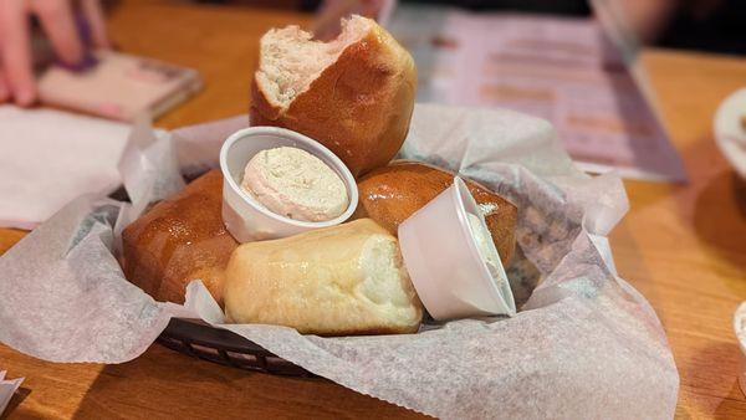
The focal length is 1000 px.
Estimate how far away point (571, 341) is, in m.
0.405
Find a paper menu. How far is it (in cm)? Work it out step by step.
Pixel: (542, 81)
Edges: (396, 14), (679, 158)
Span in pixels = sqrt((679 - 396)^2 + (158 - 14)^2) = 318 px
True span: about 25.0 cm
Distance from the camera = focal length * true span / span in pixels = 1000 * 25.0 / 318 = 78.6 cm
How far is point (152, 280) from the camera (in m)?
0.447
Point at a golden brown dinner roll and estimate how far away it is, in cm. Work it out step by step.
Pixel: (323, 283)
Edges: (226, 281), (413, 288)
Span in pixels = sqrt((413 - 226)^2 + (288 - 281)^2) = 187 px
True span: about 7.7 cm
Distance from the camera = focal length * true span / span in pixels = 1000 * 7.7 / 187 = 41.2 cm
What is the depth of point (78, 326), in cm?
41.0
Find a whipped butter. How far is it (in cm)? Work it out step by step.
Pixel: (295, 184)
Edges: (246, 167), (348, 204)
Span in pixels = sqrt((348 - 246)^2 + (204 - 167)^2) = 109 px
True span: about 4.8 cm
Distance from the camera = focal length * true span / span in pixels = 1000 * 4.8 / 109 = 44.0 cm
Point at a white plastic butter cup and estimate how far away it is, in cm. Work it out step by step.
Pixel: (451, 260)
Edges: (428, 203), (475, 316)
Span in pixels = sqrt((475 - 428)^2 + (316 - 203)^2) = 122 px
True span: about 5.1 cm
Distance from the camera = focal length * true span / span in pixels = 1000 * 5.1 / 122 = 41.8 cm
